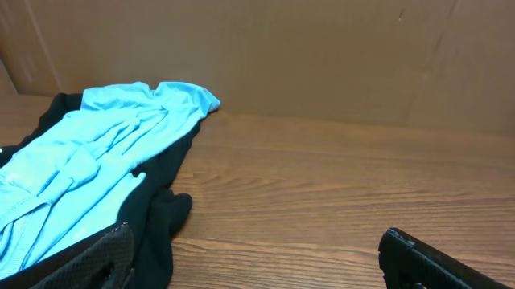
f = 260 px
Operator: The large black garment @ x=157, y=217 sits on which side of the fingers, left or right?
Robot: I'd say left.
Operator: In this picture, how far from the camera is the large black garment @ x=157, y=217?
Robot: It's 274 mm away.
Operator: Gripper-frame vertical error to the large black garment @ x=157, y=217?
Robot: For the arm to point straight at the large black garment @ x=157, y=217, its up/down shift in the tool frame is 116 mm down.
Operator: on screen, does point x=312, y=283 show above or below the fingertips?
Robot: Point x=312, y=283 appears below the fingertips in the frame.
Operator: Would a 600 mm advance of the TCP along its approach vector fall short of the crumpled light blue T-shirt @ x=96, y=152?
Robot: no
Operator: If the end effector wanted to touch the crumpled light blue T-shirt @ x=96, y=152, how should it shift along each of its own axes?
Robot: The gripper should go 221 mm to the left, 93 mm down and 242 mm forward.
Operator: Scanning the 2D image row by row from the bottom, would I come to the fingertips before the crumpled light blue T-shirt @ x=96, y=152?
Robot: Yes.
